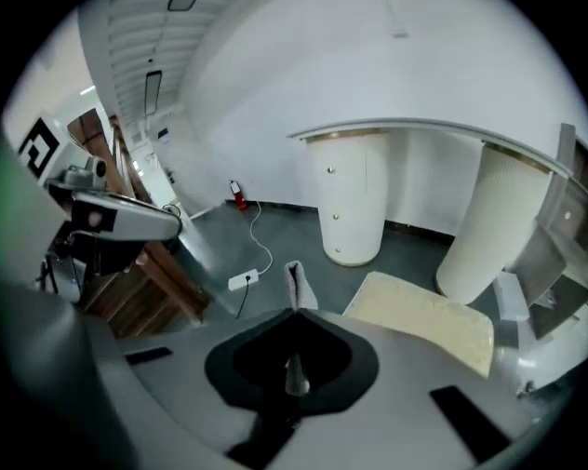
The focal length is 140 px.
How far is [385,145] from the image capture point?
0.46 m

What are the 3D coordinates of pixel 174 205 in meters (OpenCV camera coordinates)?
(-2.958, -0.754, 2.829)

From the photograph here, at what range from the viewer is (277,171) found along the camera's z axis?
143.7cm

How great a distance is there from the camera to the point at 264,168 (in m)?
1.53

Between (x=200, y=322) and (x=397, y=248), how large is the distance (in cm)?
145.3

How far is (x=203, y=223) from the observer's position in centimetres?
221.3

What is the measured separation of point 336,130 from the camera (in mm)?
396

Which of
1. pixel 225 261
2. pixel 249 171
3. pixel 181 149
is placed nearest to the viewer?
pixel 225 261

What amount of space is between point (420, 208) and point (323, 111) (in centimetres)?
96.4

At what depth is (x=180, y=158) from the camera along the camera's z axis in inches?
83.05

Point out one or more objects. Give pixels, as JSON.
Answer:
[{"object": "small grey cloth", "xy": [295, 283]}]

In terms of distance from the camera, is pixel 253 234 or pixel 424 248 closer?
pixel 424 248

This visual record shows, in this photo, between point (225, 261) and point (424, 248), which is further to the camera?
point (225, 261)

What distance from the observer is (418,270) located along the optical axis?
2.233ft

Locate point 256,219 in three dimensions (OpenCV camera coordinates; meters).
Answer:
(-0.483, -0.203, 1.755)

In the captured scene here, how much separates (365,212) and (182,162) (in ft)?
10.64

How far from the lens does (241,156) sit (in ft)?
5.42

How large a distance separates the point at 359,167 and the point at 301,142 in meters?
0.79
